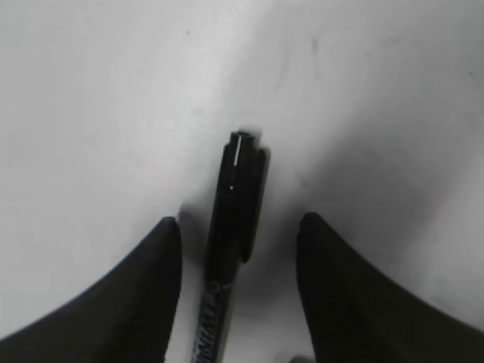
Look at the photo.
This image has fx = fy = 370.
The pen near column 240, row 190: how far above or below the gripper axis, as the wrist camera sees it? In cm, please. Should be 2.5 cm up.
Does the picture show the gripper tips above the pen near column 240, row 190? No.
